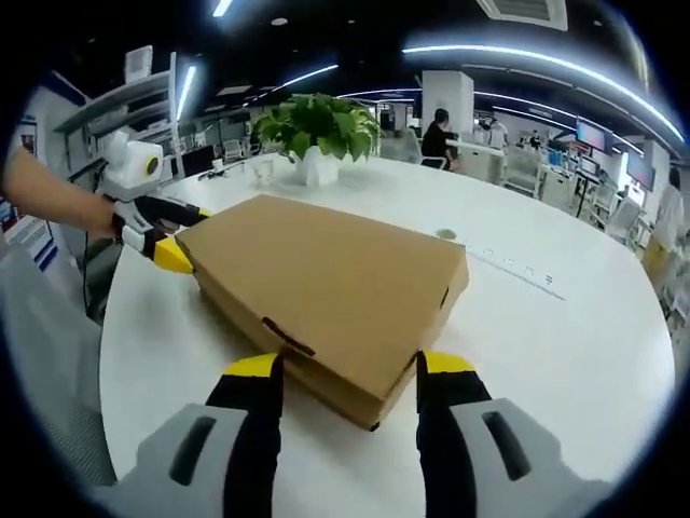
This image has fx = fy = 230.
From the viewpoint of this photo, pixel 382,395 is 0.082m away.
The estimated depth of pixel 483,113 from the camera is 4.350m.
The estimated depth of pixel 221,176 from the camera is 1.029m.
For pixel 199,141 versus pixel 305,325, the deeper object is pixel 199,141.
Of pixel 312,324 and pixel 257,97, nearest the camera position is pixel 312,324.
